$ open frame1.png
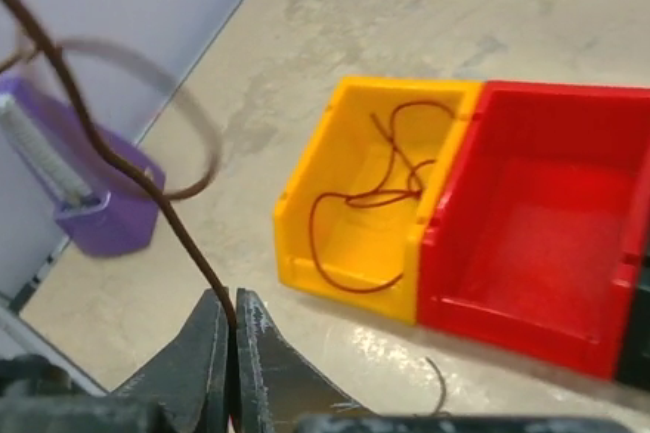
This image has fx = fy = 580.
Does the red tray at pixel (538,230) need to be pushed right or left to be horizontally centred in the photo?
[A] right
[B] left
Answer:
B
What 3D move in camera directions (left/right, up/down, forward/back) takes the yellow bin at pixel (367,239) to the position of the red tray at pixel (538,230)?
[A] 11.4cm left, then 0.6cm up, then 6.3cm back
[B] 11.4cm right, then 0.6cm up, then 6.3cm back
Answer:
B
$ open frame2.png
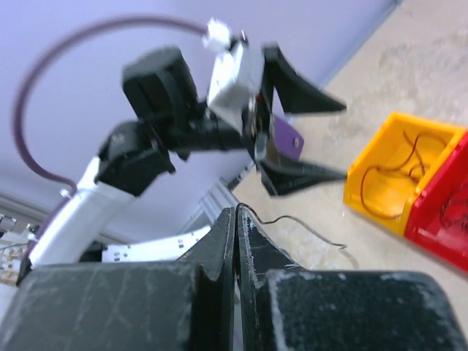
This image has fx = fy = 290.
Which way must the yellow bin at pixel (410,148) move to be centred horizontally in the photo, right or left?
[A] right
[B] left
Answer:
B
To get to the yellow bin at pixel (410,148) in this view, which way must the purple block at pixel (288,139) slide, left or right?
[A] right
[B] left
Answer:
A
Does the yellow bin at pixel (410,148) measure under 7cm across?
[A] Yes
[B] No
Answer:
B
